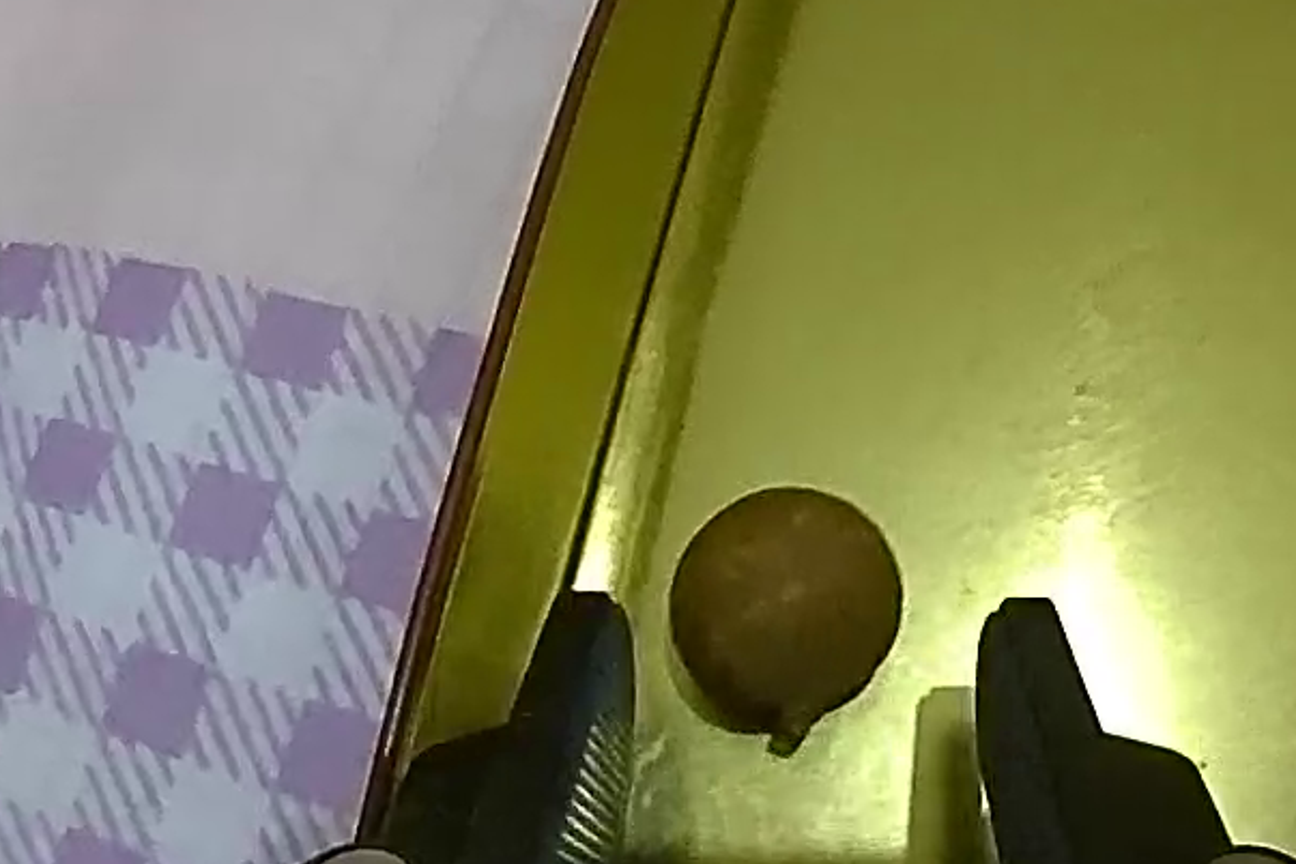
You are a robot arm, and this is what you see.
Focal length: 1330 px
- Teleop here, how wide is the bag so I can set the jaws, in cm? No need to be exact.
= no bag in view
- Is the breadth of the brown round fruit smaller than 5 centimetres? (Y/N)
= Y
